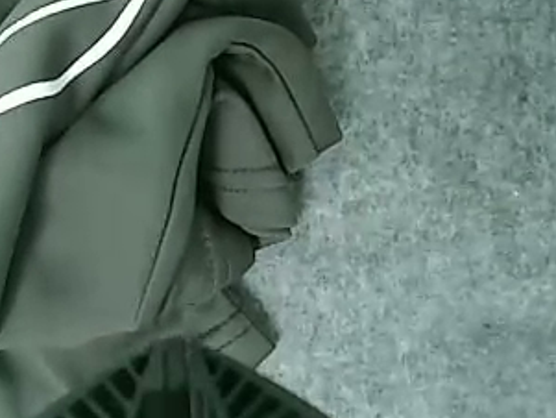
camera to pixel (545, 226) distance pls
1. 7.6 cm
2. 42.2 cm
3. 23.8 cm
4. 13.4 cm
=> 3.
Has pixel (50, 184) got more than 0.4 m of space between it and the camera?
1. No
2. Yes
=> 1.
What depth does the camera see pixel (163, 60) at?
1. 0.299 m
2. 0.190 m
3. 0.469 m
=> 2.
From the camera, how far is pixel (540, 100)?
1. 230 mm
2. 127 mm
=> 1.
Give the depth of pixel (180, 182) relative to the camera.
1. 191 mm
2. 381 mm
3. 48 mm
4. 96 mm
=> 1.
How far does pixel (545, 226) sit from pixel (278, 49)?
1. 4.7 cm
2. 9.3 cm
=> 2.
